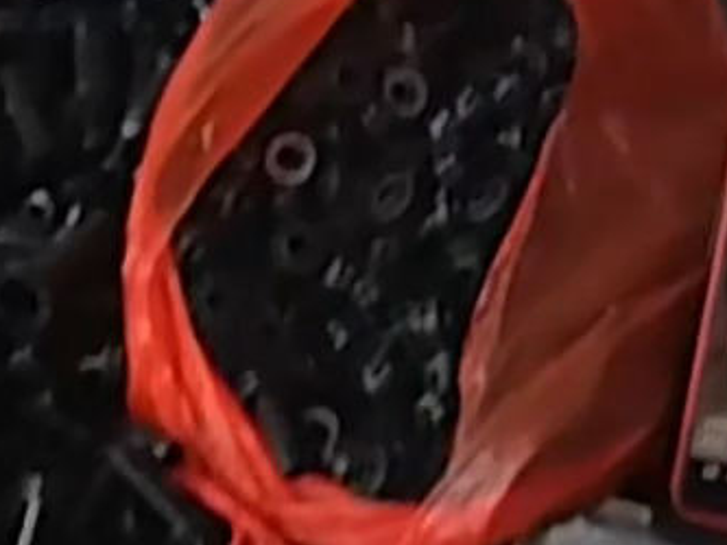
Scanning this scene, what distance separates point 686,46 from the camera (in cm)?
57.8

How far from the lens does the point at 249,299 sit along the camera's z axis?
560 millimetres

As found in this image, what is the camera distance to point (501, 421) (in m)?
0.515

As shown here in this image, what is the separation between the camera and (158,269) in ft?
1.822

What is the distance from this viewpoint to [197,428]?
0.550m

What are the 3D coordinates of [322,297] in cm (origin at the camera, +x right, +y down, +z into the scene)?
(-1.4, 0.9, 56.5)

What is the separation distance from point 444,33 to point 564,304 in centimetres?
12.9

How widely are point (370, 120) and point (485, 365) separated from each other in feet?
0.378

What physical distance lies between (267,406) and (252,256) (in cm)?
5.7

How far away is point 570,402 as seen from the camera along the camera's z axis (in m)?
0.515

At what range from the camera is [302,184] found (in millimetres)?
580

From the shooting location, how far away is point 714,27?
23.12 inches

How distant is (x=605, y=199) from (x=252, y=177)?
126 mm

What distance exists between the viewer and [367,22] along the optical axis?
1.982 ft

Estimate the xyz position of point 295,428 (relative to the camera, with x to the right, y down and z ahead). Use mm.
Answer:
(-21, 51, 537)

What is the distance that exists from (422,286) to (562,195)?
0.059m

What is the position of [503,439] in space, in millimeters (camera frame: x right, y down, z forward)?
(45, 54, 514)
